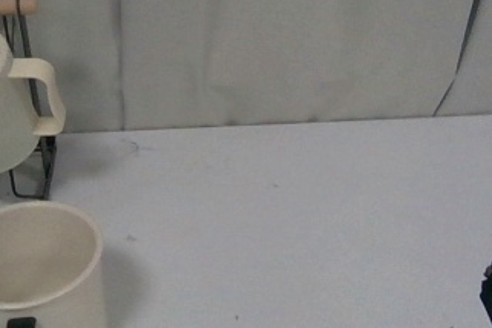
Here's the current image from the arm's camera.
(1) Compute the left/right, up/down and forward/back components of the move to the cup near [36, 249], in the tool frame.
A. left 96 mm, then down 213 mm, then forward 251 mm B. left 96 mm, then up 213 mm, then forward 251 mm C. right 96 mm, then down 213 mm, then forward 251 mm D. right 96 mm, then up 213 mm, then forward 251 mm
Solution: A
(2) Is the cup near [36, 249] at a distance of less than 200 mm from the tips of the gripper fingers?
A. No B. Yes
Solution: A
